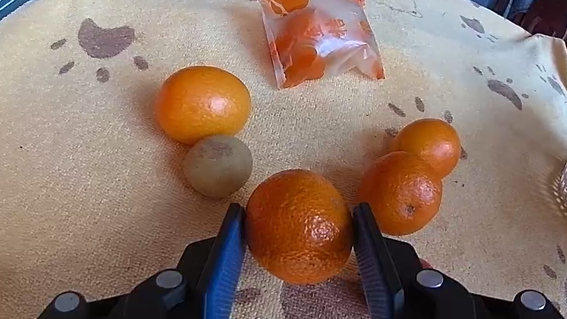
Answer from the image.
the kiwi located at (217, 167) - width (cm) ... 3.0
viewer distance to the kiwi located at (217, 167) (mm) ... 140
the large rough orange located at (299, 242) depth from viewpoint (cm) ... 10.5
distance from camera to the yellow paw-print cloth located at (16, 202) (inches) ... 4.4
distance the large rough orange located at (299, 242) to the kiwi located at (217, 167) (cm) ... 5.3
